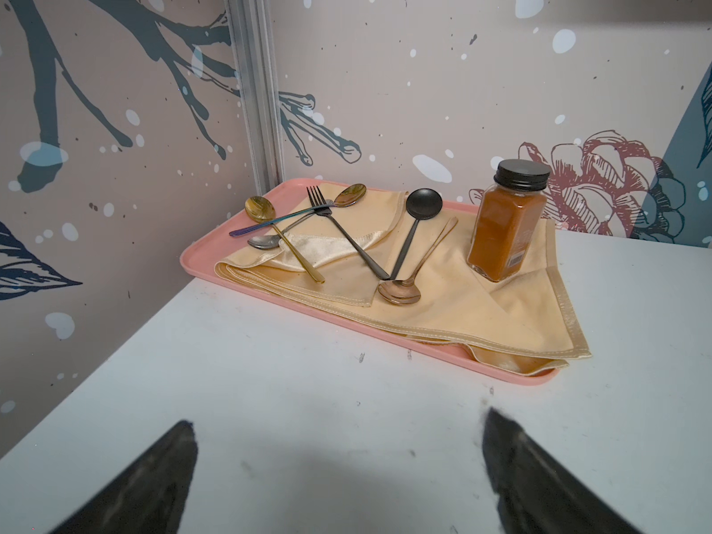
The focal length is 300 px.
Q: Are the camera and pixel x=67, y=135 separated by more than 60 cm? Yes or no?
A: no
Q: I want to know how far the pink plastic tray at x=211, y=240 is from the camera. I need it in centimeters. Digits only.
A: 36.7
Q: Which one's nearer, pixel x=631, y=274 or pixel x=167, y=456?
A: pixel x=167, y=456
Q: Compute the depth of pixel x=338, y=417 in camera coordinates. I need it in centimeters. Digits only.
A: 21.0
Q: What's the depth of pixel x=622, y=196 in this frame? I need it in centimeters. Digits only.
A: 42.9
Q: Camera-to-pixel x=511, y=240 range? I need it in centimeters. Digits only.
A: 29.1
